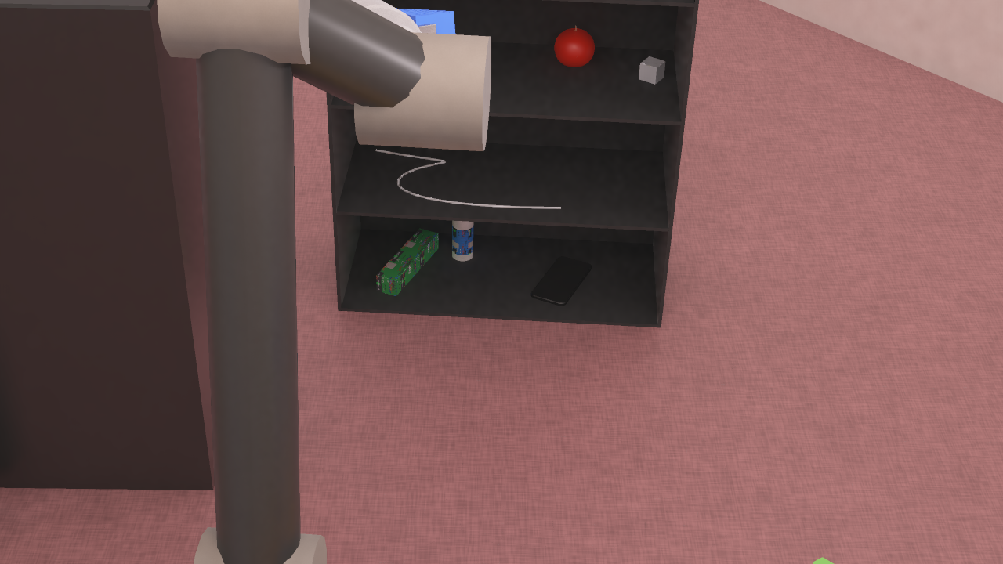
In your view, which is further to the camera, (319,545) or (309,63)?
(319,545)

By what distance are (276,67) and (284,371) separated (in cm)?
20.0

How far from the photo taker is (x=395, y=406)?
259.0 centimetres

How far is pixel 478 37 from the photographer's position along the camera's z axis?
88.4cm

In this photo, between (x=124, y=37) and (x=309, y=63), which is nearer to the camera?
(x=309, y=63)

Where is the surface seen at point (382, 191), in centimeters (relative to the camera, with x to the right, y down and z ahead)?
(-23.6, -17.9, 275.1)

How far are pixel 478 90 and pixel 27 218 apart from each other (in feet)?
4.55

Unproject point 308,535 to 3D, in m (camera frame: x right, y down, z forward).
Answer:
(-0.136, 0.178, 0.977)

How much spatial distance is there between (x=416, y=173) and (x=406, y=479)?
0.68 metres

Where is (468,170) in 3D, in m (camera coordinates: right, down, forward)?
(-0.068, -0.227, 2.825)

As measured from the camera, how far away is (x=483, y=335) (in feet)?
9.10

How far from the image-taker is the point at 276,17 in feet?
2.58

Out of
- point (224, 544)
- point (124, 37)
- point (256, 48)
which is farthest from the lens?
point (124, 37)

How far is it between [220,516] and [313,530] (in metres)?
1.42

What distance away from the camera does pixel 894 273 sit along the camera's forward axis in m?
2.98

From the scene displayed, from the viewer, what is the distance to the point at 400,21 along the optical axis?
1002 mm

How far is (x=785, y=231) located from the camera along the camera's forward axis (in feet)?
10.20

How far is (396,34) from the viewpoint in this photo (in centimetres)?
86.0

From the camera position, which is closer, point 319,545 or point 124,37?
point 319,545

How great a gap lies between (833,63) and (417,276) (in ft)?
4.96

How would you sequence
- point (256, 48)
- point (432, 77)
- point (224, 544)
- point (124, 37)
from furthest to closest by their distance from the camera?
point (124, 37) > point (224, 544) > point (432, 77) > point (256, 48)

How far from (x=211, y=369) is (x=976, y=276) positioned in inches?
94.74

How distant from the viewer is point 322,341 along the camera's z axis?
2744 mm
